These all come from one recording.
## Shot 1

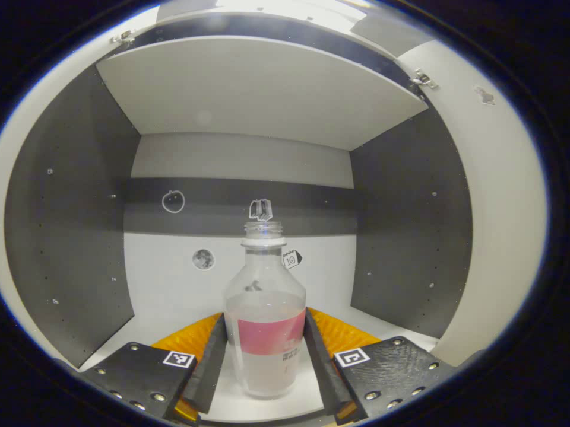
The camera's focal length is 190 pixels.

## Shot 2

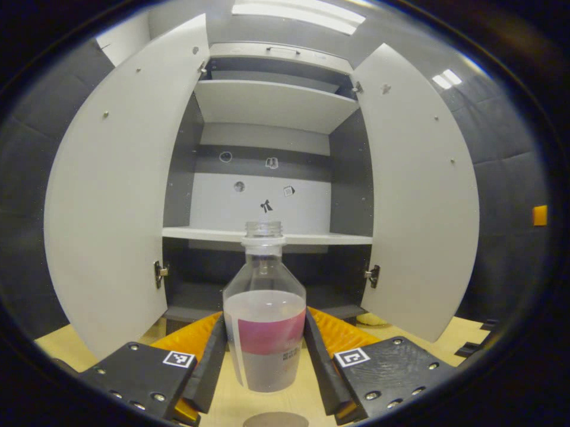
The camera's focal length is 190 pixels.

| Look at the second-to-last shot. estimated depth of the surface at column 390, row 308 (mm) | 294 |
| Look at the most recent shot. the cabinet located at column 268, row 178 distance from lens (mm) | 650 |
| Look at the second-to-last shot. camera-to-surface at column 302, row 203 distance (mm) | 380 |
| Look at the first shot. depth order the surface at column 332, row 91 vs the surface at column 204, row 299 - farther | surface at column 204, row 299 |
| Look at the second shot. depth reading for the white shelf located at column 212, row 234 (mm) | 333 |
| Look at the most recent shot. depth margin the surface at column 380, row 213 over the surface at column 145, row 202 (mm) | 159 |
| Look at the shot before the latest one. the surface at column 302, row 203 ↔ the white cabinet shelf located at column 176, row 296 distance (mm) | 322 |
